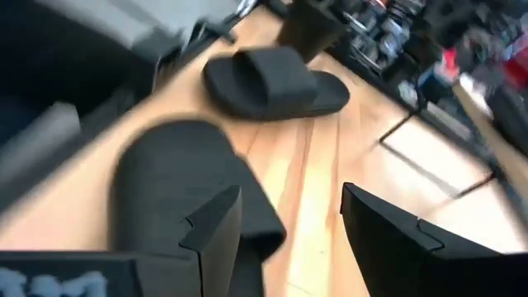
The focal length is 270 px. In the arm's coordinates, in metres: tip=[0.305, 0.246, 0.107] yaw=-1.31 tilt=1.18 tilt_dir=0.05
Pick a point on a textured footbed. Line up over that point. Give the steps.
Textured footbed: pixel (237, 94)
Spot straight below the gripper: (205, 280)
Error right in the image ~ -0.002 m
Error up in the image ~ 0.188 m
Image right, in the arm's axes = (cos(yaw), sin(yaw)) = (cos(-1.31), sin(-1.31)) = (0.258, -0.966)
Image up, in the arm's axes = (-sin(yaw), cos(yaw)) = (0.966, 0.258)
Move = error right * image right + error up * image up = -0.002 * (0.258, -0.966) + 0.188 * (0.966, 0.258) = (0.181, 0.050) m
Target = tip + move = (0.305, 0.246) + (0.181, 0.050) = (0.486, 0.296) m
Distance to move = sqrt(0.181**2 + 0.050**2) = 0.188 m
Lined up already (within 0.02 m)? 0.188 >= 0.02, so no
